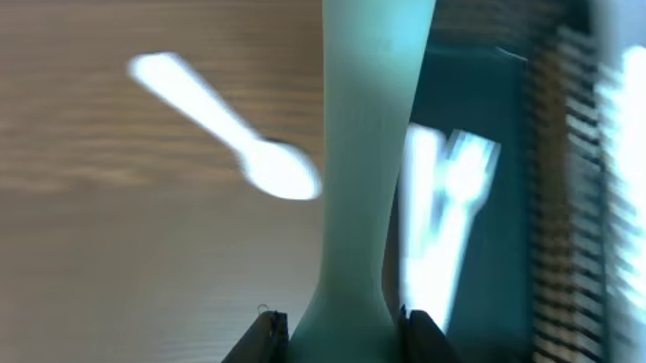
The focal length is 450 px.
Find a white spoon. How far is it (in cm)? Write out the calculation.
Pixel: (280, 171)
Opposite edges: (135, 58), (314, 197)
Size in the image = √((314 - 135)² + (197 - 58)²) = 227 px
Actual size ≈ 17.3 cm
Distance from the camera = focal length × actual size / size in the image = 450 × 17.3 / 227 = 34.3 cm
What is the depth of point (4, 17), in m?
0.33
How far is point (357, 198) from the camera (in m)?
0.09
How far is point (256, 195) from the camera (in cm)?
33.5
